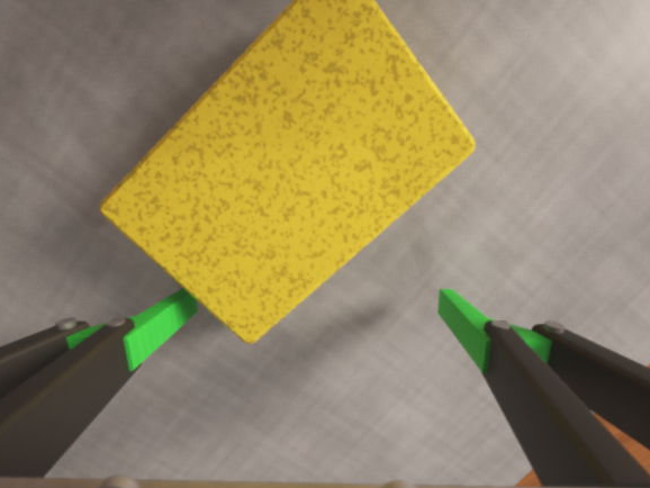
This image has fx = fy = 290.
The depth of the sponge at pixel column 291, row 160 is 9.1 cm.
Judging by eye, the surface at column 466, row 34 is 11.0 cm from the camera.
The picture puts the surface at column 310, row 144 at a depth of 9.0 cm.
From the lens, the surface at column 309, row 283 is about 10.0 cm away.
In this image, the depth of the surface at column 550, row 146 is roughly 11.8 cm.
The distance from the sponge at pixel column 291, row 160 to the surface at column 129, row 72 is 7.5 cm.
The distance from the camera to the surface at column 472, row 109 comes out to 11.5 cm.
The Euclidean distance from the surface at column 466, row 34 to the surface at column 472, row 109 measures 2.6 cm.
